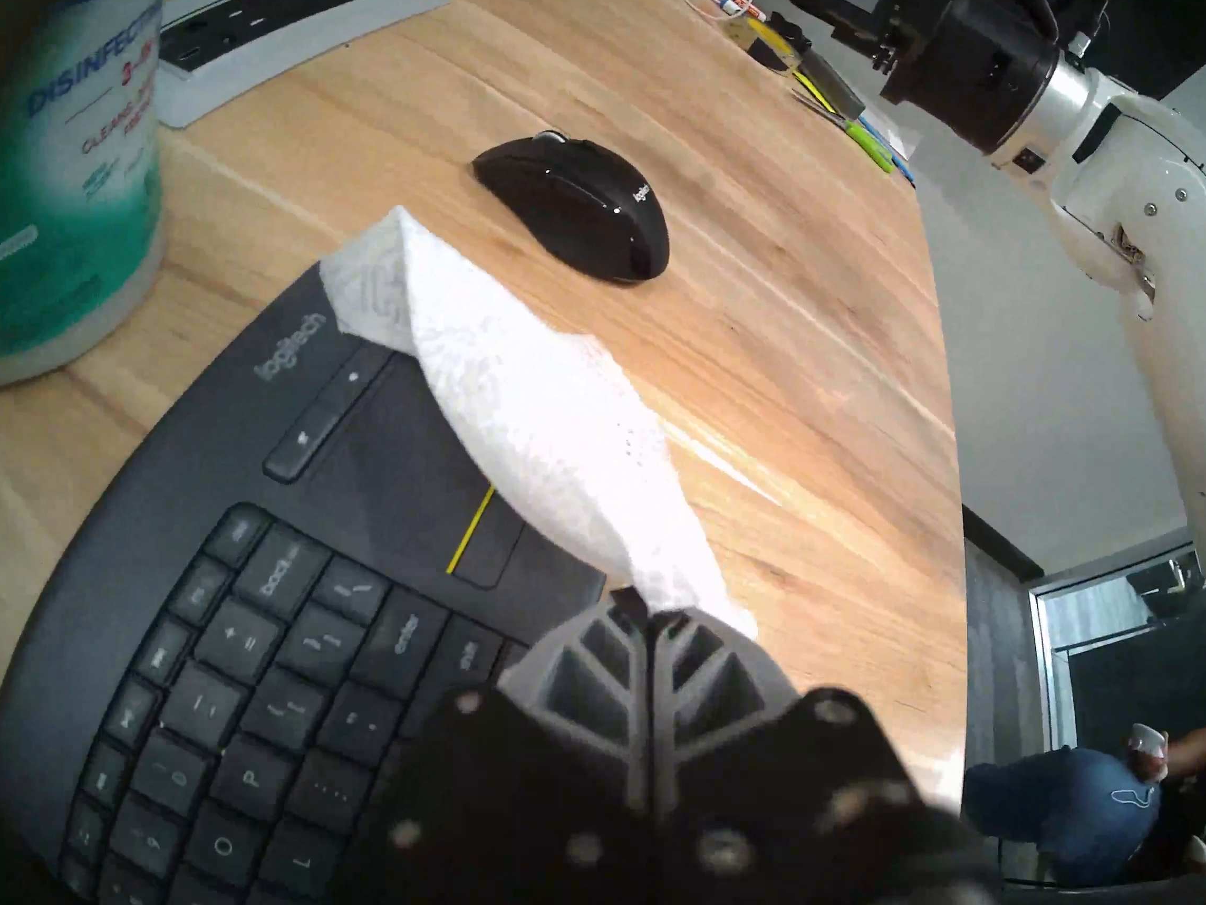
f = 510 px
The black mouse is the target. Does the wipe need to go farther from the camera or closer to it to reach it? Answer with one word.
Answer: farther
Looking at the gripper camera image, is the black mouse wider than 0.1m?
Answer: no
